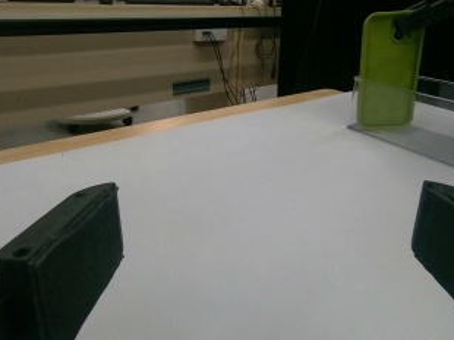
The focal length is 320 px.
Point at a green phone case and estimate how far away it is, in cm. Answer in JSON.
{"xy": [390, 54], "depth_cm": 43.3}
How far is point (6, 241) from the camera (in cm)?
23.8
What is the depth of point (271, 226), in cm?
26.3
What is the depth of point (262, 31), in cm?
165.1
